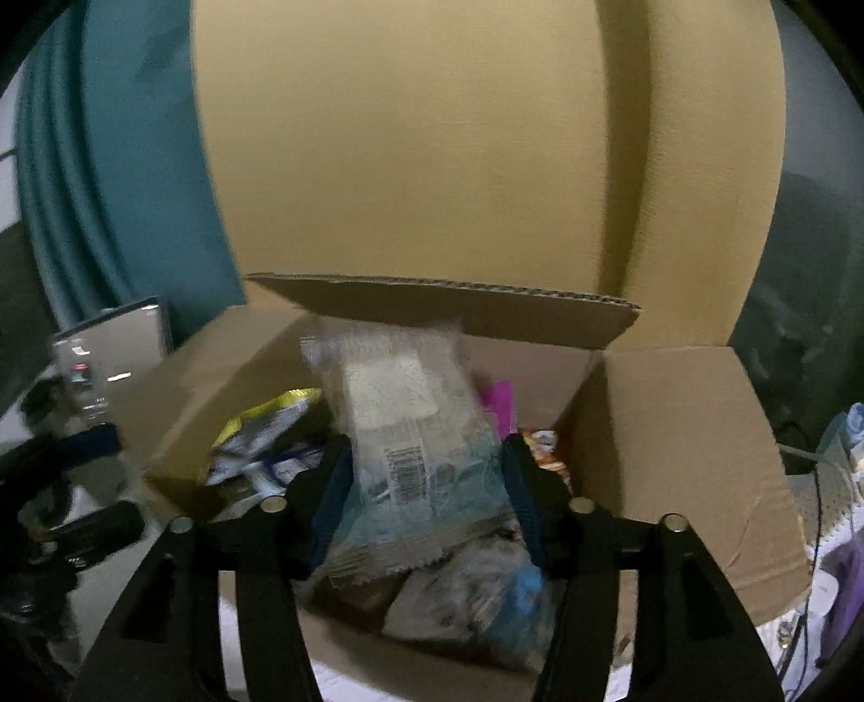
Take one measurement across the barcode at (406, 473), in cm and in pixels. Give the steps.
Physical span ~ 1.3 cm
Edge pixels: (390, 477), (425, 470)
Span in the image = sqrt((425 - 390)**2 + (477 - 470)**2) = 36 px
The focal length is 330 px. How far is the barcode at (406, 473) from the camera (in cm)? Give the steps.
Depth = focal length * physical span / span in the image = 330 * 1.3 / 36 = 11.9 cm
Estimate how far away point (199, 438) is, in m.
0.198
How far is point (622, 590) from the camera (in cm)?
9.6
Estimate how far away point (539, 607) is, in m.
0.133
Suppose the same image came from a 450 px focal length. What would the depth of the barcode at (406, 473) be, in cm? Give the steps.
Depth = focal length * physical span / span in the image = 450 * 1.3 / 36 = 16.2 cm
